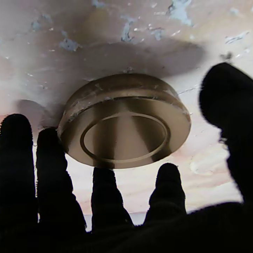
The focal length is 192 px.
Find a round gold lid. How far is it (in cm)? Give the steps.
Pixel: (124, 121)
Opposite edges: (57, 135), (185, 107)
Size in pixels = sqrt((185 - 57)^2 + (135 - 107)^2) = 131 px
True size ≈ 7.2 cm
Depth = focal length * true size / size in pixels = 192 * 7.2 / 131 = 10.6 cm
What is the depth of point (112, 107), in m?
0.096
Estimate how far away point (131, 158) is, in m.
0.134
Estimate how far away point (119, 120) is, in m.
0.106
